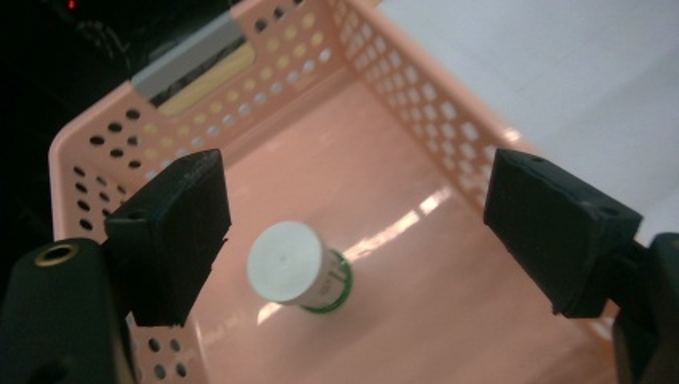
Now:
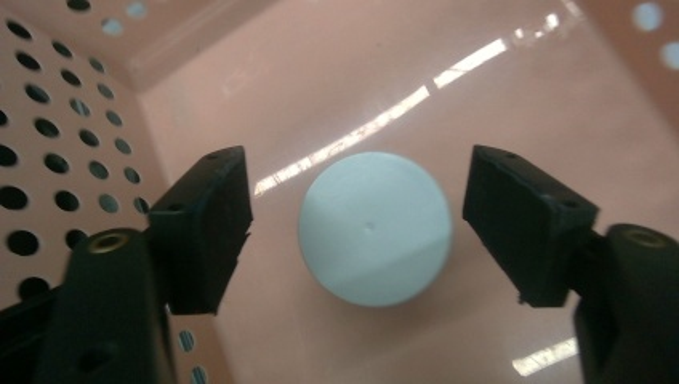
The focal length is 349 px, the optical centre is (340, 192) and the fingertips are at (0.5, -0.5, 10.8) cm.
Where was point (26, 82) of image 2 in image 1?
[78, 199]
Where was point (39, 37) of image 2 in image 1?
[90, 174]
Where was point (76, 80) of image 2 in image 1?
[107, 198]
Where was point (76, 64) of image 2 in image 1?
[109, 189]
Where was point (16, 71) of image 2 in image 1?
[74, 193]
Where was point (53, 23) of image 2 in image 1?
[99, 166]
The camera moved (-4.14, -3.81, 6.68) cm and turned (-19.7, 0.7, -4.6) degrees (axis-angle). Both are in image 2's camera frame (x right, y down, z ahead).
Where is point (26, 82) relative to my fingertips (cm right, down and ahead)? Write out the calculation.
In image 1: (78, 199)
Lens distortion: small
With the camera's turn undone = (78, 199) rotated by (19.7, -0.7, 4.6) degrees = (59, 51)
Shift in x = 59 − 26 = 33 px
Pixels from centre = 59 − 340 = -281 px
Depth = (focal length × move right − pixels from centre × move ahead) ÷ shift = (349 × (-4.14) − (-281) × 6.68) ÷ 33 = (-1444.86 − (-1877.08)) ÷ 33 = 432.22 ÷ 33 = 13.1 cm
Right of the camera ≈ -11.9 cm
Down from the camera ≈ -4.2 cm
Offset = (right, down, depth) − fingertips = (-11.9, -4.2, 13.1) − (0.5, -0.5, 10.8) = (-12.4, -3.7, 2.3) cm
Is that point where the fingertips would close? no
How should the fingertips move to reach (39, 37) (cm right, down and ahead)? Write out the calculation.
In image 1: (90, 174)
Lens distortion: small
With the camera's turn undone = (90, 174) rotated by (19.7, -0.7, 4.6) degrees = (67, 22)
Shift in x = 67 − 39 = 28 px
Pixels from centre = 67 − 340 = -273 px
Depth = (focal length × move right − pixels from centre × move ahead) ÷ shift = (349 × (-4.14) − (-273) × 6.68) ÷ 28 = (-1444.86 − (-1823.64)) ÷ 28 = 378.78 ÷ 28 = 13.5 cm
Right of the camera = (x − centre x) × depth ÷ focal length = (39 − 340) × 13.5 ÷ 349 = -11.6 cm
Down from the camera = (y − centre y) × depth ÷ focal length = (37 − 192) × 13.5 ÷ 349 = -6.0 cm
Offset = (right, down, depth) − fingertips = (-11.6, -6.0, 13.5) − (0.5, -0.5, 10.8) = (-12.1, -5.5, 2.7) cm
Is that point where the fingertips would close? no
